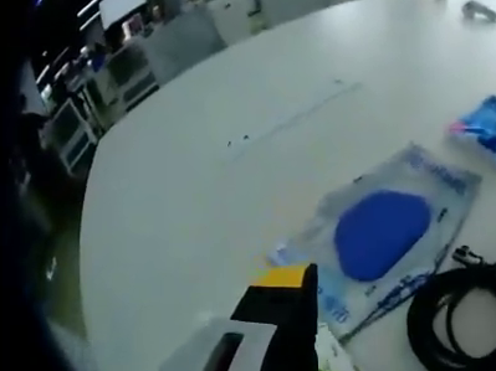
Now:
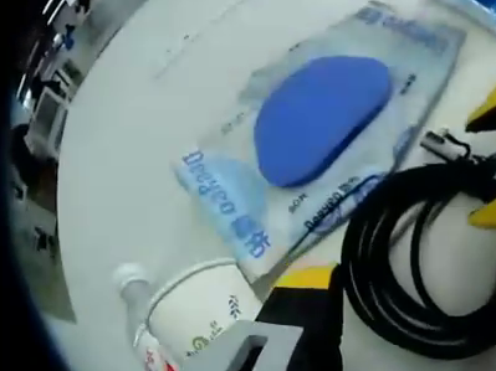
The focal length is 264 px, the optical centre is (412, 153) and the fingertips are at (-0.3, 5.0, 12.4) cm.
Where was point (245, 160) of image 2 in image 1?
[328, 259]
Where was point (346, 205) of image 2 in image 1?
[404, 292]
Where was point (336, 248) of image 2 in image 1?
[399, 318]
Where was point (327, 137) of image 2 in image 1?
[390, 249]
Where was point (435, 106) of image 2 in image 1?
[460, 230]
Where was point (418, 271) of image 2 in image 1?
[452, 332]
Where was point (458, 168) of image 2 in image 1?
[475, 270]
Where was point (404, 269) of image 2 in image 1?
[442, 332]
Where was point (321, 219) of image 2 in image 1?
[387, 300]
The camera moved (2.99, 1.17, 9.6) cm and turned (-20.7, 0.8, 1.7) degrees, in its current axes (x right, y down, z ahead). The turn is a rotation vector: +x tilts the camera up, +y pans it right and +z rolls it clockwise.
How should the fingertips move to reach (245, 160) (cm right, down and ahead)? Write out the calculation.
Match in image 1: (328, 259)
Lens distortion: too large to triangulate
Depth ≈ 15.0 cm
Right of the camera ≈ -11.1 cm
Down from the camera ≈ 0.5 cm
Offset = (right, down, depth) - fingertips = (-11.1, 0.5, 15.0) - (-0.3, 5.0, 12.4) = (-10.8, -4.5, 2.6) cm
If I closed now, would that point be between the fingertips? no
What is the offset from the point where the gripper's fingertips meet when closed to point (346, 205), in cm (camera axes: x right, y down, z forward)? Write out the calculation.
Match in image 1: (404, 292)
Lens distortion: large, but it mostly cancels out here
Without the rotation = (404, 292) rotated by (20.7, -0.8, -1.7) degrees = (404, 186)
Disparity in x = 404 - 346 = 58 px
Pixels from centre = 404 - 412 = -8 px
Depth = (focal length · move right - pixels from centre · move ahead) / disparity = (264 · 2.99 - (-8) · 9.6) / 58 = (789.36 - (-76.8)) / 58 = 866.16 / 58 = 14.9 cm
Right of the camera ≈ -3.9 cm
Down from the camera ≈ 3.0 cm
Offset = (right, down, depth) - fingertips = (-3.9, 3.0, 14.9) - (-0.3, 5.0, 12.4) = (-3.6, -2.0, 2.5) cm
If I closed now, would that point be between the fingertips? no
